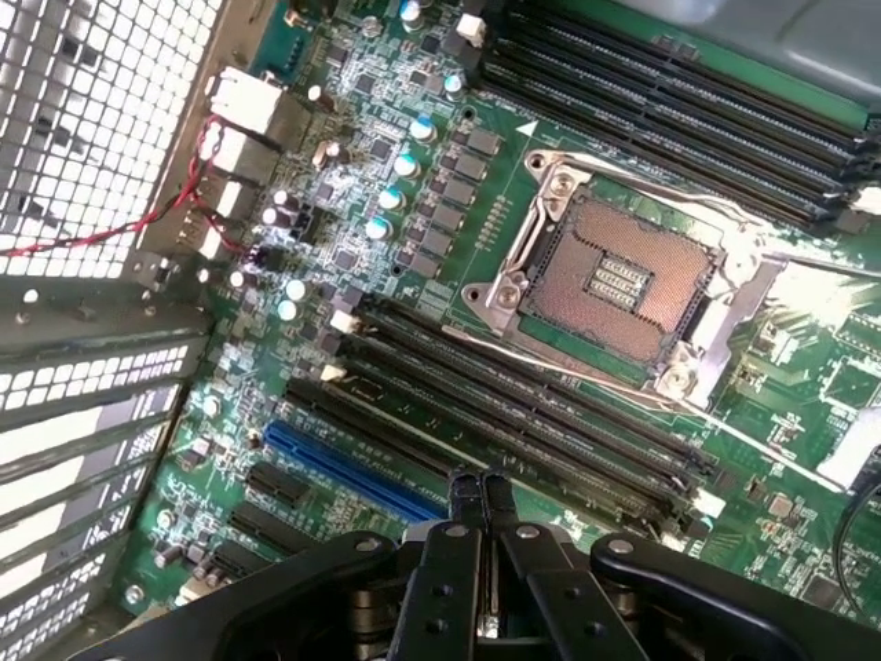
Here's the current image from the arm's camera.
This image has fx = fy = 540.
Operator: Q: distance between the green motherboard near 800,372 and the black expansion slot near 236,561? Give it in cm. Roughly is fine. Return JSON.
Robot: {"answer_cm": 24}
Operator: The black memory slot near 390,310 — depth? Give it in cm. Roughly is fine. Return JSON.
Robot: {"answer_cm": 21}
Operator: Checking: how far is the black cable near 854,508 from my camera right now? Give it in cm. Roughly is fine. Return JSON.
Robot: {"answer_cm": 18}
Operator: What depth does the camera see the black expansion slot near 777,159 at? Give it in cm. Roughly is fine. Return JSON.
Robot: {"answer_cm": 19}
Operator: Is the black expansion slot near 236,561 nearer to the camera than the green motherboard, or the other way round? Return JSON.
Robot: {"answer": "green motherboard"}
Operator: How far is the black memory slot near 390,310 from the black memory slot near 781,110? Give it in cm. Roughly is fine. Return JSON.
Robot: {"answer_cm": 16}
